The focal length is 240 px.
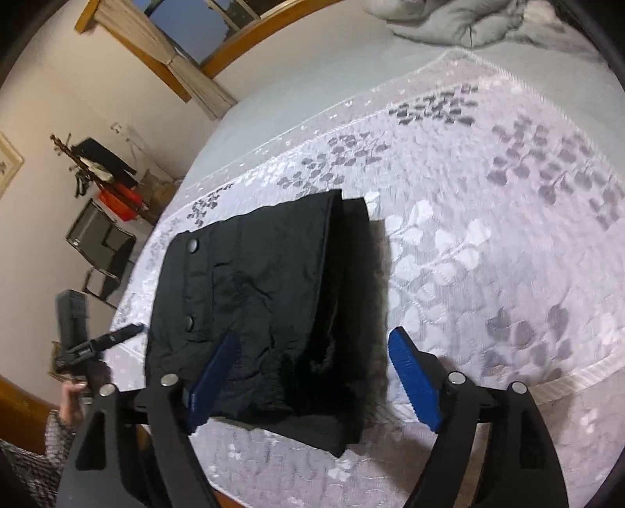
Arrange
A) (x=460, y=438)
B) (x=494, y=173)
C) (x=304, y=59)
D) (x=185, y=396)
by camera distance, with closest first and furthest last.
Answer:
(x=460, y=438) → (x=185, y=396) → (x=494, y=173) → (x=304, y=59)

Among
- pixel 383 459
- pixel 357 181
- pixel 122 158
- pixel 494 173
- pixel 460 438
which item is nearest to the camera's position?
pixel 460 438

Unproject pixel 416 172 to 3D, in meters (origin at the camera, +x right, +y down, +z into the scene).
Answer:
(0.125, -0.110, 0.248)

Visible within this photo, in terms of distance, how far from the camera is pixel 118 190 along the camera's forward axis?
152.3 cm

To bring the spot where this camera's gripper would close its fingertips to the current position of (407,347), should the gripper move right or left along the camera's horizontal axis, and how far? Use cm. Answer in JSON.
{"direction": "right", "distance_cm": 4.1}

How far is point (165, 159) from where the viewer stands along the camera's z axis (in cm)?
214.3

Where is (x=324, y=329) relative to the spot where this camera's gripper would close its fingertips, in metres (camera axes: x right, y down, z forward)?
(0.007, 0.006, 0.027)

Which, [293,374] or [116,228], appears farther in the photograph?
[116,228]

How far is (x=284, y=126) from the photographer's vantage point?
623 mm

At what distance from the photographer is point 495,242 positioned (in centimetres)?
16.0

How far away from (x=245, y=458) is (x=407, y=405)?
0.185 meters

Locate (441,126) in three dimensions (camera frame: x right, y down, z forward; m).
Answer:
(0.190, -0.205, 0.269)

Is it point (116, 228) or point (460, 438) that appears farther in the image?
point (116, 228)

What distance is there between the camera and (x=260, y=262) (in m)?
0.188

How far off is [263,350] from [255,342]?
0.012 m

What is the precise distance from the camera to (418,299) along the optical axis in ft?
0.597

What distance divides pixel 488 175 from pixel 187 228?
2.171ft

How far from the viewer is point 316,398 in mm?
143

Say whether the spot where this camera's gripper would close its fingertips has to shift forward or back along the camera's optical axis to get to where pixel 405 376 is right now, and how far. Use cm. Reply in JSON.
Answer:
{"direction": "back", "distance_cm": 4.0}

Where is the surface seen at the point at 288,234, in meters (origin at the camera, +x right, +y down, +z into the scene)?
(-0.018, -0.025, 0.187)

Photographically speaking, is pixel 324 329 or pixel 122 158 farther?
pixel 122 158

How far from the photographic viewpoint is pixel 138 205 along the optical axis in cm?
173.6

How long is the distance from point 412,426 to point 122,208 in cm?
239.5

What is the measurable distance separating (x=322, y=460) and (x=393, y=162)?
346mm

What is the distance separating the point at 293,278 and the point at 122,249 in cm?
202.1

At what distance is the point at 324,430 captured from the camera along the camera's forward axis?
0.145 m

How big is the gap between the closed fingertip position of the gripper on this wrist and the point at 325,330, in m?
0.029
